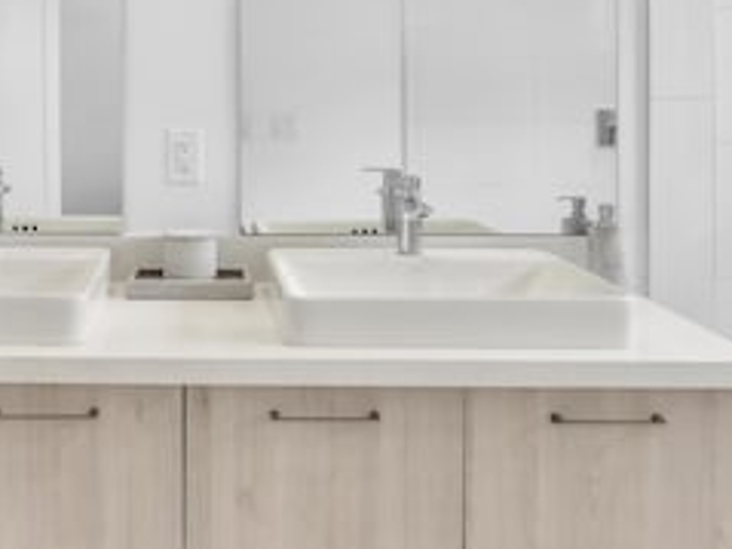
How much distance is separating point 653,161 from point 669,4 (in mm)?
307

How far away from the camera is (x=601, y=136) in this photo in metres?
2.39

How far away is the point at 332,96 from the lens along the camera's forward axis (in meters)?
2.31

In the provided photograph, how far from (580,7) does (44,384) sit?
1302 mm

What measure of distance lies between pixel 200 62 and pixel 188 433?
853 mm

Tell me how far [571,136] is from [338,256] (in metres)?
0.53

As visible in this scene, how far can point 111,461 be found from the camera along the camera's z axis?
5.70ft

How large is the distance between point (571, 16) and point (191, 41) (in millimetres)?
753

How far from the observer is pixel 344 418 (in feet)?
5.80

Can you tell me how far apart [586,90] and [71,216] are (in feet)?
3.45

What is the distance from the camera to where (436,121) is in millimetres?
2346

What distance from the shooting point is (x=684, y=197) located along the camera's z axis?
95.0 inches

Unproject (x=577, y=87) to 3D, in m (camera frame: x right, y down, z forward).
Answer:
(0.41, -0.37, 2.37)

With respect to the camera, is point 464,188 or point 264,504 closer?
point 264,504

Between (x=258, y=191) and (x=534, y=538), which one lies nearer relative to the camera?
(x=534, y=538)

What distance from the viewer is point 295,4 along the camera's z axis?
7.49 ft

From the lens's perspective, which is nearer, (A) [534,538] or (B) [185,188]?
(A) [534,538]

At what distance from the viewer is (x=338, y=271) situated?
7.23 ft

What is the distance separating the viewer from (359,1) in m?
2.30

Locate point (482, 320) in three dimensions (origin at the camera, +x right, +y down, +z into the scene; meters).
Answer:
(0.17, 0.06, 1.82)

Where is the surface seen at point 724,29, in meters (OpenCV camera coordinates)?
(0.73, -0.51, 2.49)
